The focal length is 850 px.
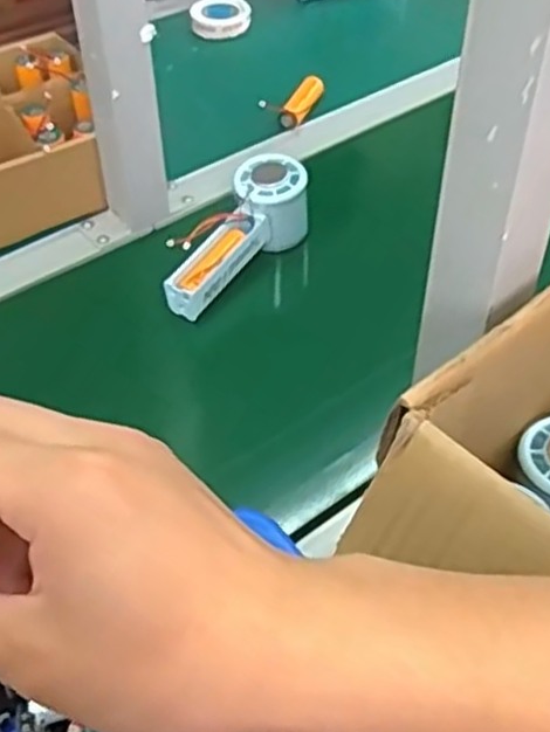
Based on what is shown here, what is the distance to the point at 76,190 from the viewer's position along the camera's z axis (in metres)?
0.696

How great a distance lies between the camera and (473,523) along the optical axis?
326 mm

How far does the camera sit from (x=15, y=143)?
2.334ft

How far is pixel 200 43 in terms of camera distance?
96.7 centimetres

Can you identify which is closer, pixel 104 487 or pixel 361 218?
pixel 104 487

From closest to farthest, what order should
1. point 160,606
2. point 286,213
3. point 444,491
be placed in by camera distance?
point 160,606, point 444,491, point 286,213

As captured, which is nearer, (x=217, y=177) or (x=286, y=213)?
(x=286, y=213)

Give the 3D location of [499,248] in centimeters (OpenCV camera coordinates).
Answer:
(9.8, -5.2, 37.2)

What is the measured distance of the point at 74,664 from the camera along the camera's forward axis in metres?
0.224

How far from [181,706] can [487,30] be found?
0.849ft

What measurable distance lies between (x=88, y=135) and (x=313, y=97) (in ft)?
0.862

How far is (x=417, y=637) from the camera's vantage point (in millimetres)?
230

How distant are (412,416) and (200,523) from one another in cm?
13.1

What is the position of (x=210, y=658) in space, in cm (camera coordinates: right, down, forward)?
(-1.7, 7.7, 22.7)

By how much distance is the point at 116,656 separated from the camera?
0.224 metres

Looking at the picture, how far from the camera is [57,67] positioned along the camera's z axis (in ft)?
2.510

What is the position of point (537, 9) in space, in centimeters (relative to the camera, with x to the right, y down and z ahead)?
(9.3, -12.7, 29.9)

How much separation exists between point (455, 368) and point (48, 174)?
435 mm

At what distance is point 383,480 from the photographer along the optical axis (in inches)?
13.82

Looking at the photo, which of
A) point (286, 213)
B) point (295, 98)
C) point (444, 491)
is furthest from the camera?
point (295, 98)

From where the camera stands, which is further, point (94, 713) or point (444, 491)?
point (444, 491)

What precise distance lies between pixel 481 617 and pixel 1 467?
0.441 feet

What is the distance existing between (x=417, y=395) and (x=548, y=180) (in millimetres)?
108
